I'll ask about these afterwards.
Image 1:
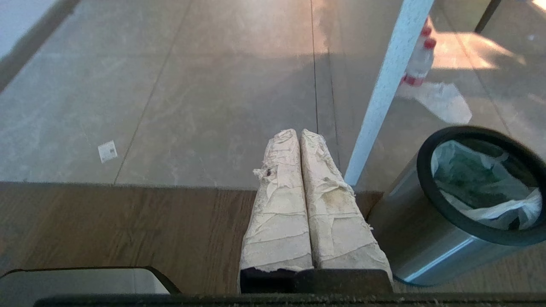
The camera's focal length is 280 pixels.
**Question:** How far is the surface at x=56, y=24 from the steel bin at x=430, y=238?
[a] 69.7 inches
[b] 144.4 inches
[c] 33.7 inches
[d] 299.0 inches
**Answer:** a

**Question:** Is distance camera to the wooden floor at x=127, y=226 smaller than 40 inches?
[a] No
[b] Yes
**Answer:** b

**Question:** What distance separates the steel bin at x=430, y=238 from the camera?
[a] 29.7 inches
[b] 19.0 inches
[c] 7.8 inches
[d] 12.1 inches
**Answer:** b

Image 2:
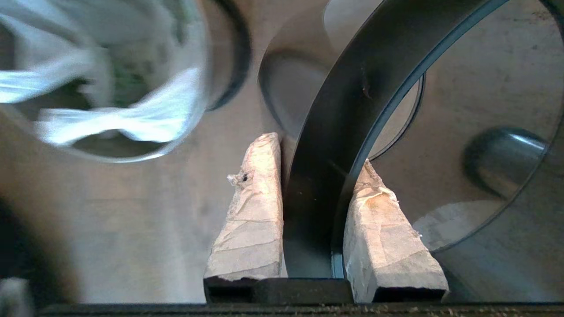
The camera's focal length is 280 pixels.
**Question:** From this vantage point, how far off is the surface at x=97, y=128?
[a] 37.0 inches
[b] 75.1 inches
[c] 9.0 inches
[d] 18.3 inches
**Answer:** c

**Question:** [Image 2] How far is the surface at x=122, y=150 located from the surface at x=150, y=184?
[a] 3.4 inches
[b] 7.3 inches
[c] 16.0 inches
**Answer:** c

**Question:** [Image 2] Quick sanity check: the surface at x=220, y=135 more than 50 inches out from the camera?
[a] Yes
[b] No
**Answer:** b

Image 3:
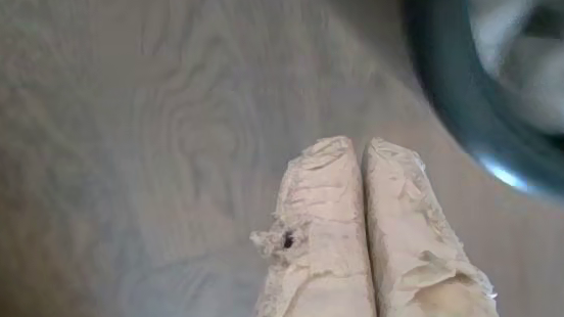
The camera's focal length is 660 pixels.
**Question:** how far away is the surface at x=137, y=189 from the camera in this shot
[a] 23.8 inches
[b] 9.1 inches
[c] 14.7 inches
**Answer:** a

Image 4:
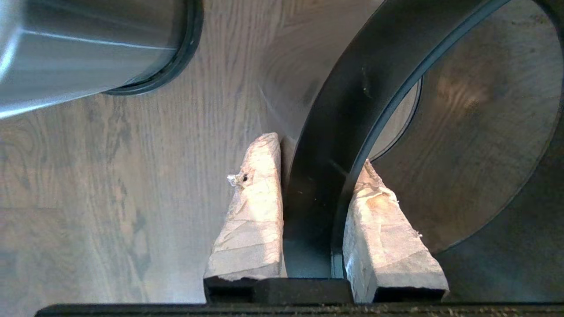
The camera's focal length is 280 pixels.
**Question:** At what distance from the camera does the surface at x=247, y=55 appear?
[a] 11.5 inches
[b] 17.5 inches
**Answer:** b

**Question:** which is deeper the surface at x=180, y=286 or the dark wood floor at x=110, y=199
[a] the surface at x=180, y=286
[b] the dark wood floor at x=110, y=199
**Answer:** a

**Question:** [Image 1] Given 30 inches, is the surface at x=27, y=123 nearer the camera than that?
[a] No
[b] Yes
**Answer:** a

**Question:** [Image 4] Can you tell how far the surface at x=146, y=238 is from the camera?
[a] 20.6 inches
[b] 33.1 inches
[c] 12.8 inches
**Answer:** a

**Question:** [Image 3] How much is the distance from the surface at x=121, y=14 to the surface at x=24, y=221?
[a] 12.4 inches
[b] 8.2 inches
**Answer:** b

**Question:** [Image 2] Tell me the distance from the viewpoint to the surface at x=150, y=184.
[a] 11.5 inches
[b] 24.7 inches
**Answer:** b

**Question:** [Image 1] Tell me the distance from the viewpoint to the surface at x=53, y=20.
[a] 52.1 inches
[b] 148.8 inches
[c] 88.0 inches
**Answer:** a

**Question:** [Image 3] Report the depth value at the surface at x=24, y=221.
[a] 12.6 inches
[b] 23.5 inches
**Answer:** b

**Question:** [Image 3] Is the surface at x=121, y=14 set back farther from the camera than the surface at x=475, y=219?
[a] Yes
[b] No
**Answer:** b

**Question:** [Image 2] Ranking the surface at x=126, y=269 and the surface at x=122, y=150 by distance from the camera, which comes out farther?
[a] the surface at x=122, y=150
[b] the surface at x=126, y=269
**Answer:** b

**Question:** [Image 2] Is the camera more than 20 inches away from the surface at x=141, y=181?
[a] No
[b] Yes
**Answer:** b

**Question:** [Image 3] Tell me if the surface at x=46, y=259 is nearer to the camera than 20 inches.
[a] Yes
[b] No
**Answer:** b

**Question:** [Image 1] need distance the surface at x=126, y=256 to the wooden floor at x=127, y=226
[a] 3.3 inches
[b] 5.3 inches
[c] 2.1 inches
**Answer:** a

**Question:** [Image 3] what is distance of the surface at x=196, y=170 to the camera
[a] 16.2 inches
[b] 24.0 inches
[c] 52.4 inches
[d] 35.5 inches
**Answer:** b

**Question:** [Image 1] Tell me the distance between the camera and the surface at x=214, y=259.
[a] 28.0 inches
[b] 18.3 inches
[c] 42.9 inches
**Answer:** a

